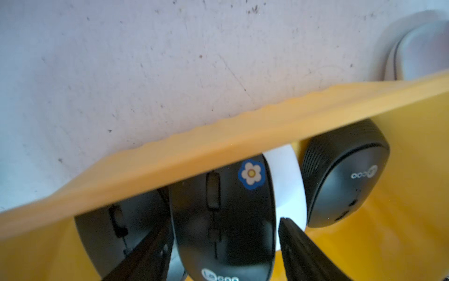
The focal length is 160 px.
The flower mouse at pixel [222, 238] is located 14 millimetres from the end effector's fingertips.
